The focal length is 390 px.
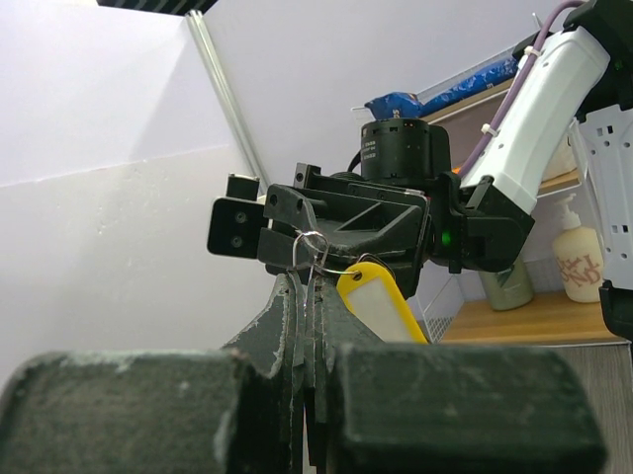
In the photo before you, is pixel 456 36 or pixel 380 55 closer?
pixel 456 36

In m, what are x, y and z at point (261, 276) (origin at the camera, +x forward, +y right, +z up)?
(1.028, -0.148, -0.100)

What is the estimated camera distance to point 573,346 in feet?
1.951

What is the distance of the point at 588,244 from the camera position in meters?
0.654

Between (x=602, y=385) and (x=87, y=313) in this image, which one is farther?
(x=87, y=313)

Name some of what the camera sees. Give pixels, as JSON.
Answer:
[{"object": "keyring", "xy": [313, 244]}]

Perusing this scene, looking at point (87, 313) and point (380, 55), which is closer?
point (87, 313)

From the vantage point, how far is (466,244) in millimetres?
288

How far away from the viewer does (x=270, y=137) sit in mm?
1030

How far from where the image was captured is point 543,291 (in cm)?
76.9

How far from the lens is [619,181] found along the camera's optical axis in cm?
39.0

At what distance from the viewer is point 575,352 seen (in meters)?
0.581

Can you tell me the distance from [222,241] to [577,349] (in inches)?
22.82

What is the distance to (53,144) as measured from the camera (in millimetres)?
721

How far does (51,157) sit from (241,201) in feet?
2.075

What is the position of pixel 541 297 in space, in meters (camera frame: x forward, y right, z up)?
(0.752, 0.437, -0.114)

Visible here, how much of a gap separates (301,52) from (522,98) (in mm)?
673

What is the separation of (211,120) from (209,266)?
15.21 inches
